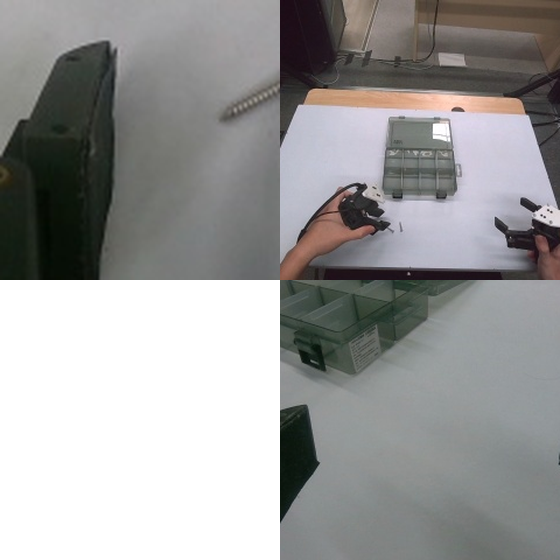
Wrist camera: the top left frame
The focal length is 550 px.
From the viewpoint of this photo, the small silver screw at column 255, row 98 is 0.13 metres away.
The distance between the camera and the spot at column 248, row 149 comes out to 0.13 metres.
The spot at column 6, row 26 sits 0.12 metres from the camera.
